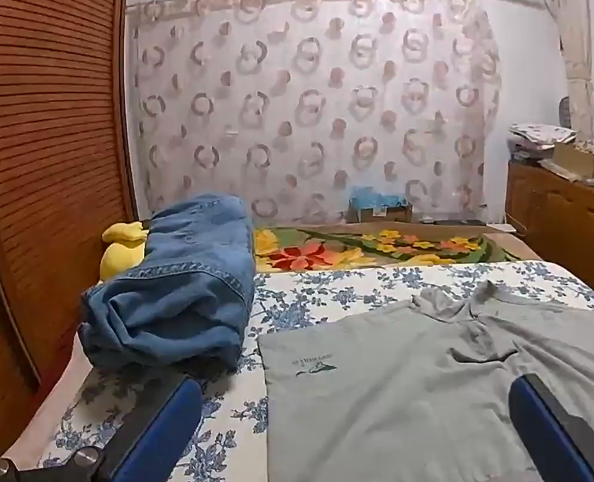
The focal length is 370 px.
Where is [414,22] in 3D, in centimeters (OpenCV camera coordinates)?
(65.3, -136.5, 189.2)

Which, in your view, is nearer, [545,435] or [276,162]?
[545,435]

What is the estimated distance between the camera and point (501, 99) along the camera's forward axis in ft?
6.567

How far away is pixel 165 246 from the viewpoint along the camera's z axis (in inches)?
15.08

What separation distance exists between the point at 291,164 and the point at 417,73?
95.2cm

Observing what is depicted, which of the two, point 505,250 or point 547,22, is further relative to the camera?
point 547,22

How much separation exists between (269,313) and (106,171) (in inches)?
38.85

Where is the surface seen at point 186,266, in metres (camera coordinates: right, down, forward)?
(-0.099, 0.021, 0.319)

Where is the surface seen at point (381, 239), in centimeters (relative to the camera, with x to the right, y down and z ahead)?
(33.5, -0.8, 145.6)

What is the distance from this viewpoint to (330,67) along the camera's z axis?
2021 mm

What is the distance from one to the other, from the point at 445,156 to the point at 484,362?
6.769ft

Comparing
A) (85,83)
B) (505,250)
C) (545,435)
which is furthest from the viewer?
(505,250)

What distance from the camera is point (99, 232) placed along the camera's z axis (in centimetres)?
108.3

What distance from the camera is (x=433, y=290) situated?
0.462m

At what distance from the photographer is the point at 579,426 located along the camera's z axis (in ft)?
0.199

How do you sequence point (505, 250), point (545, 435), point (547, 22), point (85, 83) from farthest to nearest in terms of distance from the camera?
point (547, 22) > point (505, 250) > point (85, 83) > point (545, 435)

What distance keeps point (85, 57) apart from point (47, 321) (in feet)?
2.592

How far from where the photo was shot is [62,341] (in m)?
0.810

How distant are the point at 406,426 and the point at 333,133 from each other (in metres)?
2.043

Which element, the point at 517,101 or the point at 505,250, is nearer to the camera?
the point at 505,250

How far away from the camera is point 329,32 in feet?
6.402

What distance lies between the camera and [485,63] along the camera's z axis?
1.926m

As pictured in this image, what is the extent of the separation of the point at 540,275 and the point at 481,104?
76.52 inches
